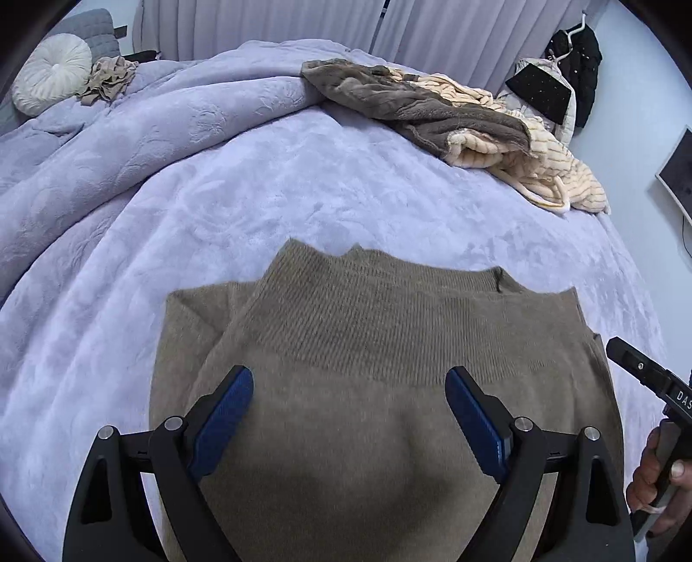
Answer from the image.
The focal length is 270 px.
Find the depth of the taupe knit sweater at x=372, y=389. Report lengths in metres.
0.160 metres

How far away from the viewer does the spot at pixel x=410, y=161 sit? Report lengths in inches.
12.4 inches

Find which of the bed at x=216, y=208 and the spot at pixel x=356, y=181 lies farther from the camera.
The spot at pixel x=356, y=181

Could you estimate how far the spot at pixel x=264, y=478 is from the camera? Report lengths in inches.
4.5 inches

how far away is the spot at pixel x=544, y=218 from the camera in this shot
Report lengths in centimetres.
32.3 centimetres

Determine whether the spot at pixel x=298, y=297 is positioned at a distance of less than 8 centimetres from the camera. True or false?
False

